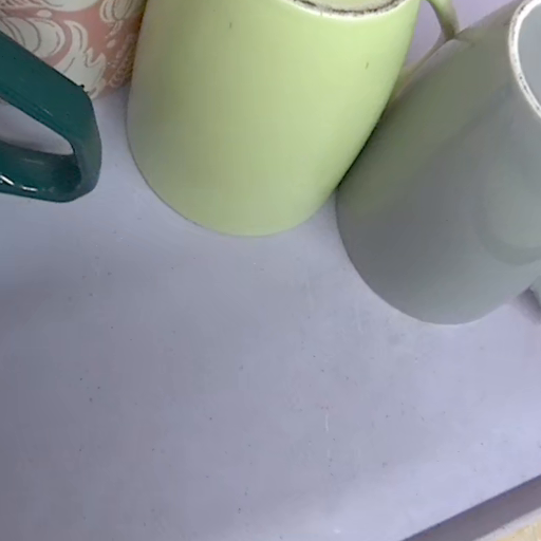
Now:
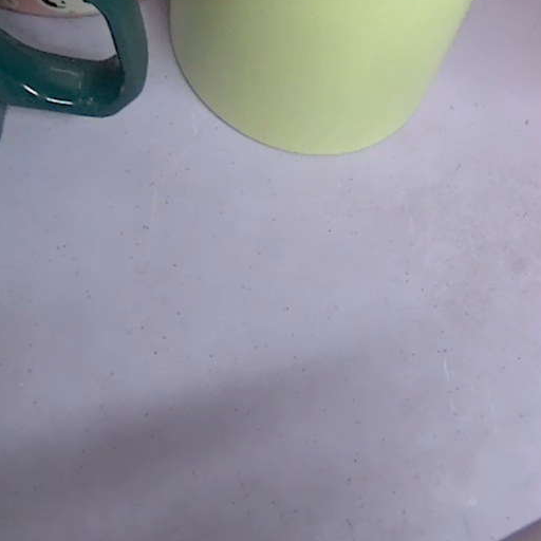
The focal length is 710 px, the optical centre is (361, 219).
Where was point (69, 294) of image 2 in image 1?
[23, 347]
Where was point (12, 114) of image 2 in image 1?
out of view
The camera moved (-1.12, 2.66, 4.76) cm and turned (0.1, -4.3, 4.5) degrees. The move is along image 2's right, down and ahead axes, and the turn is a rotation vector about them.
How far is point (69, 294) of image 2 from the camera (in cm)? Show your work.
In image 1: (23, 347)
Lens distortion: small, but non-square pixels can throw off triangulation
Depth by eye ≈ 17.0 cm
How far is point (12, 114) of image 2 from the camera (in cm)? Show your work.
In image 1: out of view, so can't triangulate
Depth by eye ≈ 18.4 cm
